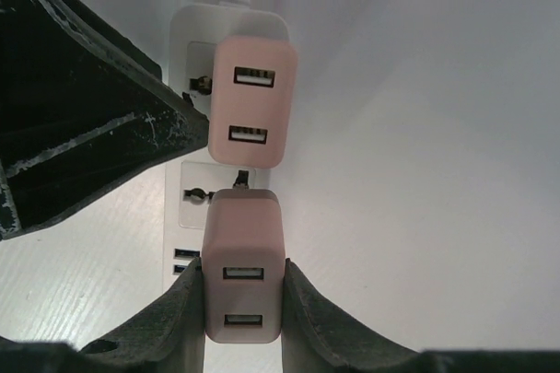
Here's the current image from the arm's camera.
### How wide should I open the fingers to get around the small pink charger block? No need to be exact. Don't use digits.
Twenty-five millimetres.

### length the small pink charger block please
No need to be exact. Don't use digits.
Fifty-four millimetres.

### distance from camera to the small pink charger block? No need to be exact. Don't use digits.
One hundred nineteen millimetres.

